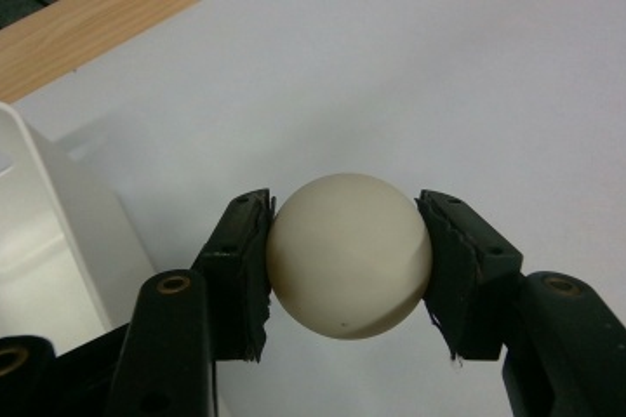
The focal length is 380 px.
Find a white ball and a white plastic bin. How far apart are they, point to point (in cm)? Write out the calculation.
White ball: at (348, 247), depth ≈ 8.2 cm
White plastic bin: at (47, 268), depth ≈ 23.5 cm
Difference in the image plane ≈ 17.5 cm
Depth difference = 23.5 − 8.2 = 15.3 cm
Total distance = √(difference in the image plane² + depth difference²) = √(17.5² + 15.3²) = 23.2 cm
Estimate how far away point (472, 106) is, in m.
0.262
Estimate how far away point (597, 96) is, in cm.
26.1
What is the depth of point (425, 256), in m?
0.088
